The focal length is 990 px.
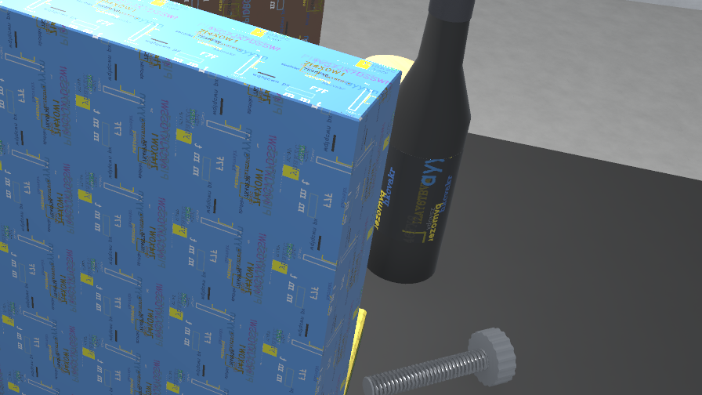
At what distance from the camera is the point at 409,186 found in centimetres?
71.7

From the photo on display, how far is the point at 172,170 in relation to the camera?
1.495ft

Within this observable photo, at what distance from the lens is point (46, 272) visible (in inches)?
20.65

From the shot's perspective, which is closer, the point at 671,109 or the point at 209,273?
the point at 209,273

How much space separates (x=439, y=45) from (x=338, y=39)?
215.3cm

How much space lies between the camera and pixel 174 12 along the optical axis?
1.523 ft

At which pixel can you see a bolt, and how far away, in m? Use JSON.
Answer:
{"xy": [479, 361], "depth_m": 0.670}

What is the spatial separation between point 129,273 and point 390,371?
0.216 meters

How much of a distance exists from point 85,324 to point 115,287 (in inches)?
1.55

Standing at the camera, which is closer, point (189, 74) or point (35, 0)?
point (189, 74)

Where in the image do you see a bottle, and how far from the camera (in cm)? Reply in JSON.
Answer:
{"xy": [424, 150], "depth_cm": 69.8}

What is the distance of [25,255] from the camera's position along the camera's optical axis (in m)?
0.524

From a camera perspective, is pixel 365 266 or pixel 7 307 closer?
pixel 365 266

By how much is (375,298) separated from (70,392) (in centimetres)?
25.7

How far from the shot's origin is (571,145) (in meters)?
2.472

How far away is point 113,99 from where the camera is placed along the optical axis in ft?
1.469

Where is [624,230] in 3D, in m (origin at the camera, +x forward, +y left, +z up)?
(0.869, -0.240, -0.029)

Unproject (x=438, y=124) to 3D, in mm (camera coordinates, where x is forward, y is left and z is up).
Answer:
(688, -61, 51)

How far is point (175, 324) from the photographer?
1.663 ft
